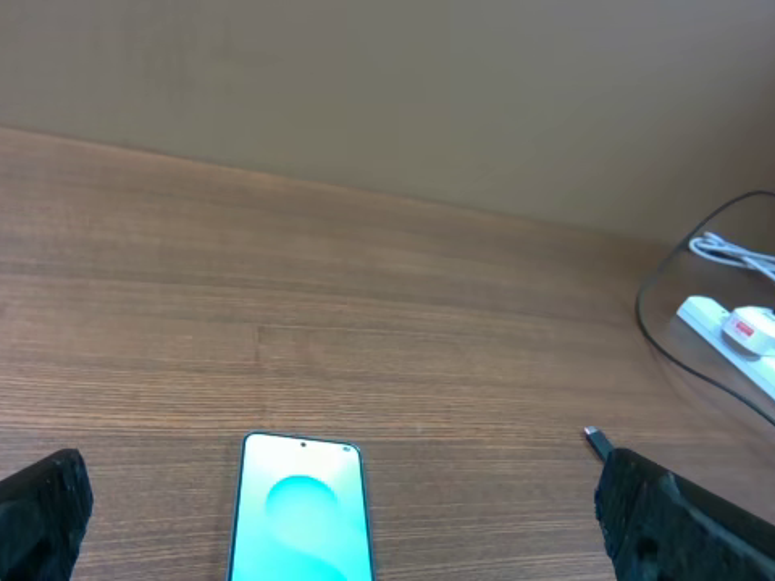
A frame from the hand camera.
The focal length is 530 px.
what sideways move puts the gripper in line with the phone? In cm, please. Answer in JSON. Use signs: + is right.
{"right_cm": -2.2}
To aim straight at the phone, how far up or down in the tool frame should the gripper travel? In cm, please. Answer in JSON. Count up as positive.
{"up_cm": -14.8}
From the fingertips, how far forward (along the gripper axis) is the phone? In cm, please. Answer in JSON.
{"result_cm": 10.4}
